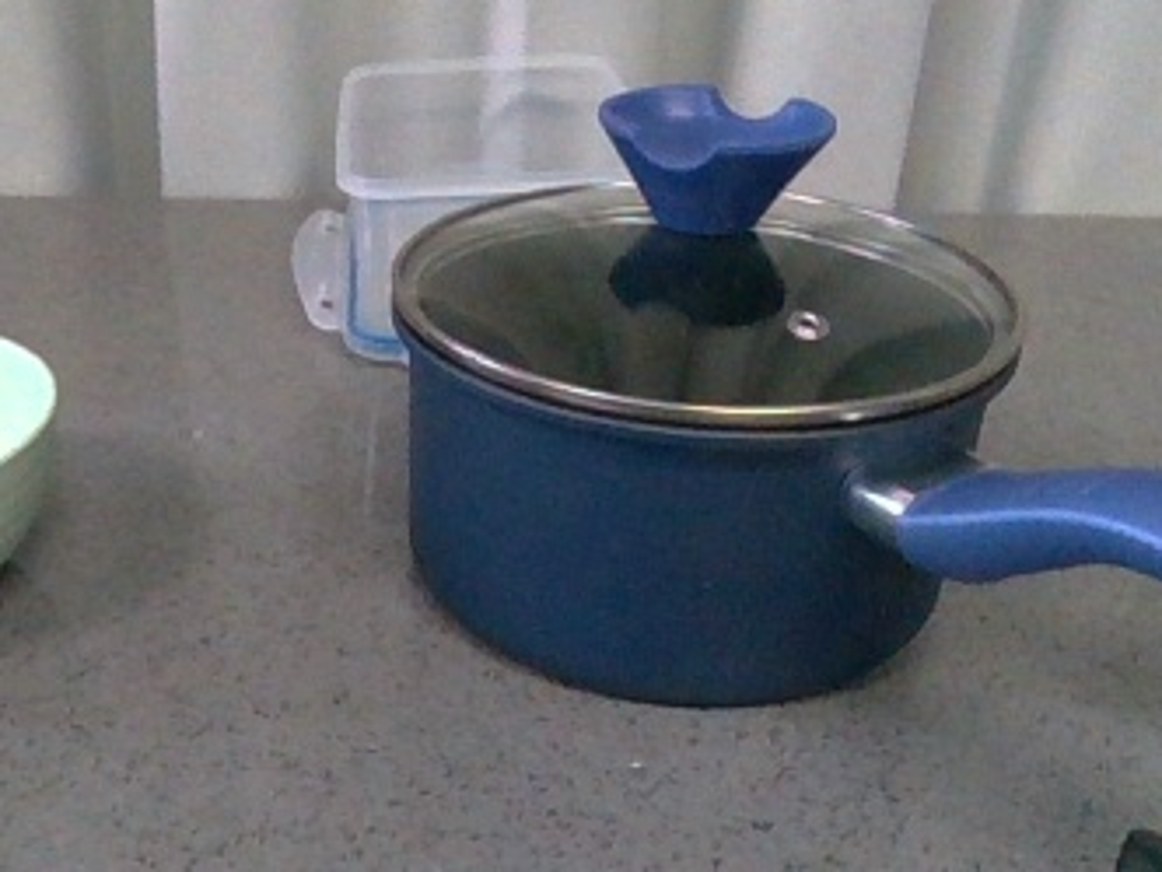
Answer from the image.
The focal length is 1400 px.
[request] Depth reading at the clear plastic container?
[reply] 716mm, roughly.
